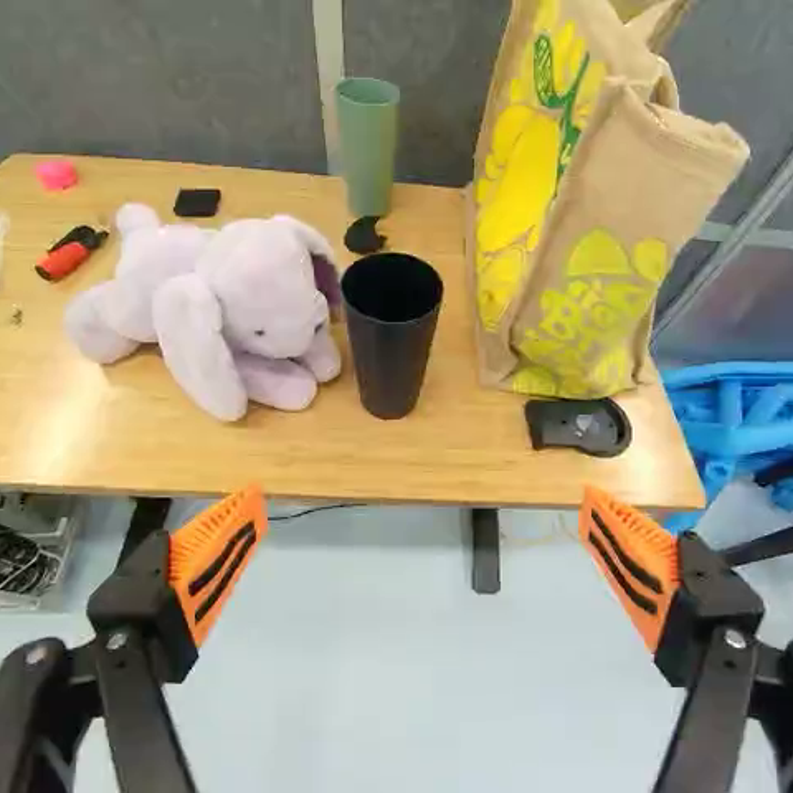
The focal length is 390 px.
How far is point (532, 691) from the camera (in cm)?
90.4
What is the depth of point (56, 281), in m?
0.52
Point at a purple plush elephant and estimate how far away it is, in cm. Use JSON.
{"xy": [215, 306], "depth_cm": 32.8}
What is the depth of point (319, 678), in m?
0.88
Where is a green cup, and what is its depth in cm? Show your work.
Position in the image: (370, 142)
Endpoints: (341, 147), (395, 147)
Size in the image = 395 - 341 = 54 px
True size ≈ 7.8 cm
Distance = focal length × true size / size in the image = 390 × 7.8 / 54 = 56.3 cm
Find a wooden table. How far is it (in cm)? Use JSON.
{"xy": [423, 466], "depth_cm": 42.8}
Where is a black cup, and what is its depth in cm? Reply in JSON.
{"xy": [392, 331], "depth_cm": 31.7}
